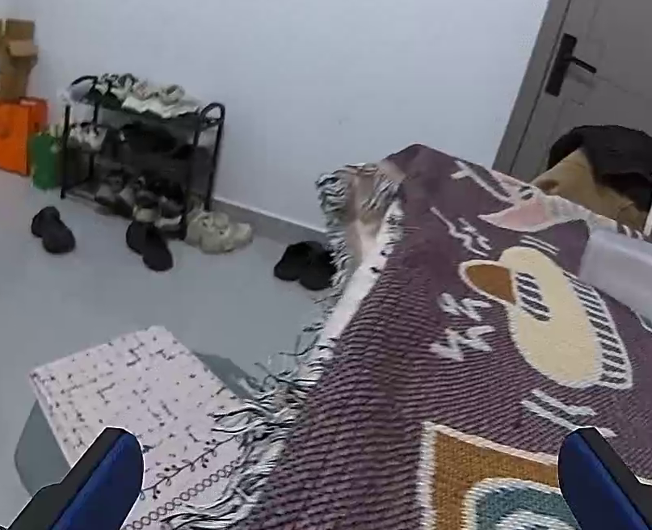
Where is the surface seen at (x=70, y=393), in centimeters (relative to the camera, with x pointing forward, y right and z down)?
(55.5, -32.4, 15.9)

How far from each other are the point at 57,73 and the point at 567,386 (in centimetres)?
236.1

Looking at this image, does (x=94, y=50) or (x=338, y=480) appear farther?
(x=94, y=50)

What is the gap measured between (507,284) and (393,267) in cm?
15.5

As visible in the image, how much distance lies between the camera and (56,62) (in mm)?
1907

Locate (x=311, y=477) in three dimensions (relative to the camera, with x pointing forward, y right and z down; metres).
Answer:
(0.151, -0.005, 0.068)

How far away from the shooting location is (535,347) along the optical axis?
298mm

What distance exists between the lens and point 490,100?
165.7 centimetres

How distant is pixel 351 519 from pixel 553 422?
14.1cm

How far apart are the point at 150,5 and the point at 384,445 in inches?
80.88

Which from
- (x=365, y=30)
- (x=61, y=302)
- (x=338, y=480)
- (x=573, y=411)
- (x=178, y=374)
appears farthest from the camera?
(x=365, y=30)

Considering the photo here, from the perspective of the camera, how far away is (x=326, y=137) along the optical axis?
1.843m

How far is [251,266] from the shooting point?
1.841 meters

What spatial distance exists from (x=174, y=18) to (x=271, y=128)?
61.2cm

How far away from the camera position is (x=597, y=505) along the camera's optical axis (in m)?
0.083

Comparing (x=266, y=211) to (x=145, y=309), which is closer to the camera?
(x=145, y=309)

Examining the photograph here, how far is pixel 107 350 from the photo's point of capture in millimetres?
643

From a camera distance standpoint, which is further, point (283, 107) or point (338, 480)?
point (283, 107)

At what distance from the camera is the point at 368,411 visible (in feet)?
0.612

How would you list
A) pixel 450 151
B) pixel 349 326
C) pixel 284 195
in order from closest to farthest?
pixel 349 326
pixel 450 151
pixel 284 195

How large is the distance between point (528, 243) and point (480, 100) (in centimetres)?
136.1

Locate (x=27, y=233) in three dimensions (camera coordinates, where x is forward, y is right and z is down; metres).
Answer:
(1.630, -1.120, -0.126)

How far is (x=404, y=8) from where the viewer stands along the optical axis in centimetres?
158.3
